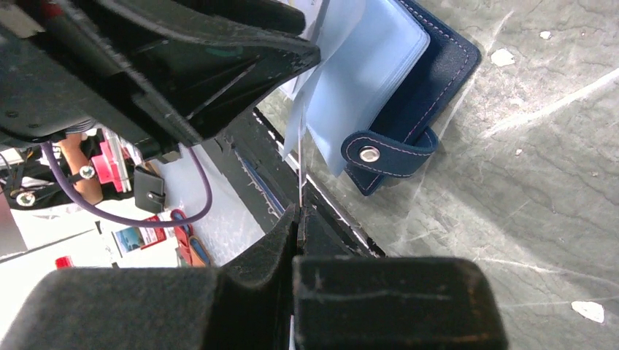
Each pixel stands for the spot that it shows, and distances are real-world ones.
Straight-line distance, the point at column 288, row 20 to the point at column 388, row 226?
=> 135 millimeters
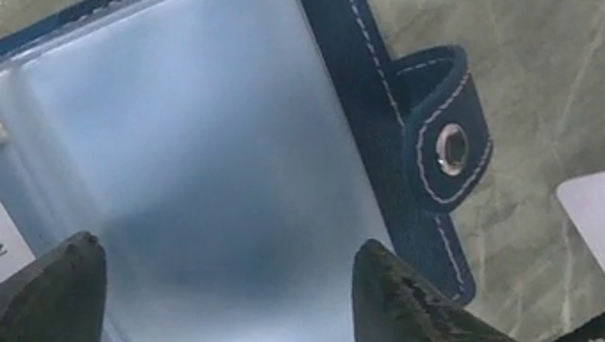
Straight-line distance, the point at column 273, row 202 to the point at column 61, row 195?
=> 42 millimeters
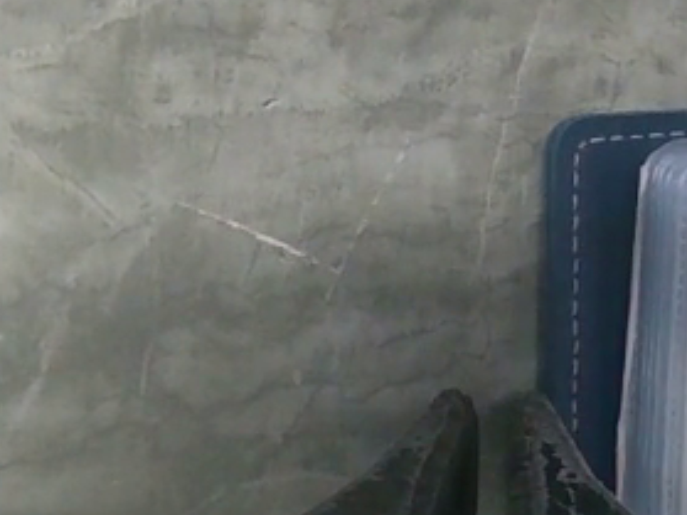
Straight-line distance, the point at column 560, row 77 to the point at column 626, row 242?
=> 24 millimeters
